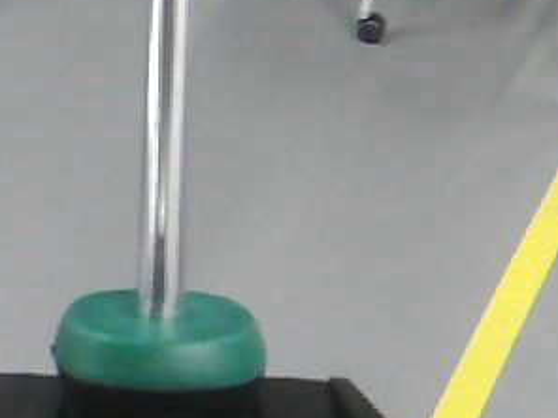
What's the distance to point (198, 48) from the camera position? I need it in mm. 1838 millimeters
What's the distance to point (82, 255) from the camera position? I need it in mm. 1551 millimeters
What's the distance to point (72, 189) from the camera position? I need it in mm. 1648 millimeters
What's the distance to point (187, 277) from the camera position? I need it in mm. 1521 millimeters
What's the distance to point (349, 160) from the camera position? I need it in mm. 1706 millimeters
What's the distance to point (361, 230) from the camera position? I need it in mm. 1600 millimeters
